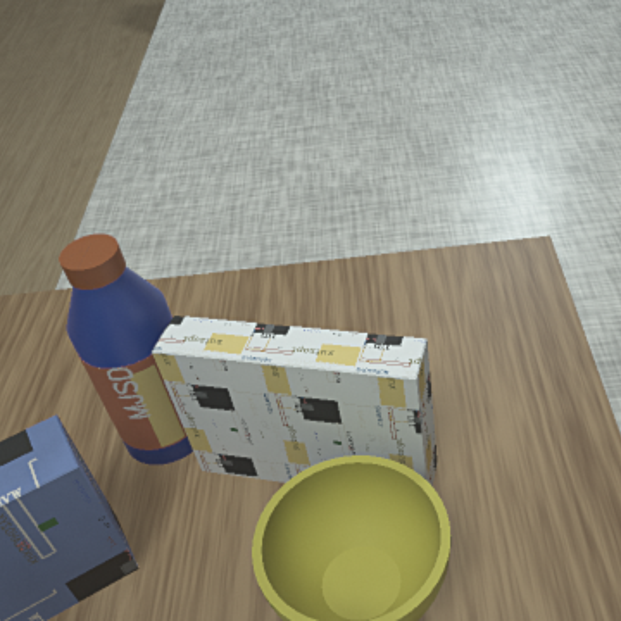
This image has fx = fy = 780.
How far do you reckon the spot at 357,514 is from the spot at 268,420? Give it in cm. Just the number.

7

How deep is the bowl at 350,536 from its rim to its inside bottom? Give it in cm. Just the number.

4

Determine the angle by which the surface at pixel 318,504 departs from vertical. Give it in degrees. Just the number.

23

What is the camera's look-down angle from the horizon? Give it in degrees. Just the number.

41

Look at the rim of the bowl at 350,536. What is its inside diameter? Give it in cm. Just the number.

9

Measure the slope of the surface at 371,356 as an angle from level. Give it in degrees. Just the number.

0

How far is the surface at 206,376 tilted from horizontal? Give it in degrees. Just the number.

90

